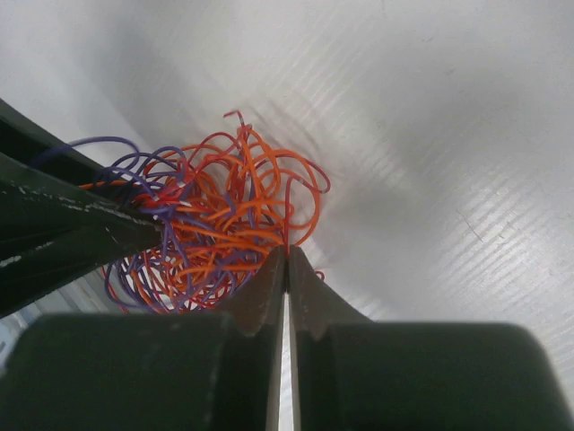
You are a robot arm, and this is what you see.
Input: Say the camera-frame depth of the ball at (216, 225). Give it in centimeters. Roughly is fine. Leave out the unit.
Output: 17
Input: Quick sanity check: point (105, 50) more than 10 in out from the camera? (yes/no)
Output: no
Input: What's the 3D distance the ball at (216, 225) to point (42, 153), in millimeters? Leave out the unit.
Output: 76
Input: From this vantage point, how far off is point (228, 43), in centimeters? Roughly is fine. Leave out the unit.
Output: 17
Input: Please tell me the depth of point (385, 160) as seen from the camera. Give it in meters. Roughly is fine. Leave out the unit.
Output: 0.16
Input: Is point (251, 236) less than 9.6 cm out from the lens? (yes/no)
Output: no
